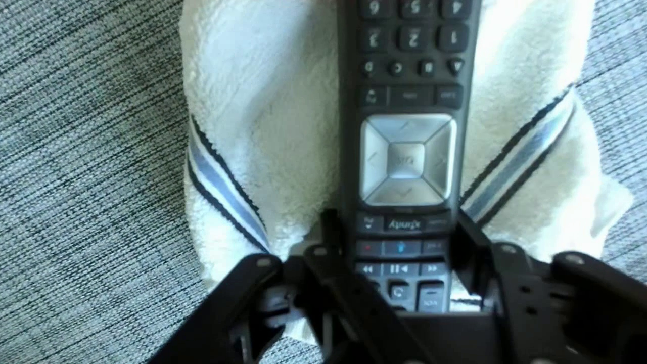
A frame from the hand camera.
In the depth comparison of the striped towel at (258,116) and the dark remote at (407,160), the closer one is the dark remote.
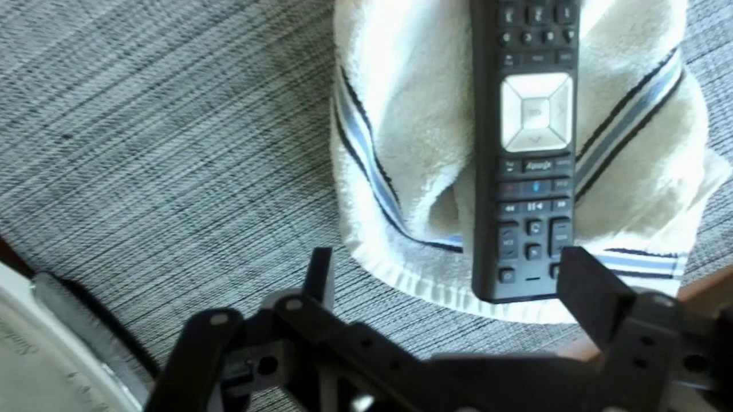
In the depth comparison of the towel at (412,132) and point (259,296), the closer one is the towel at (412,132).
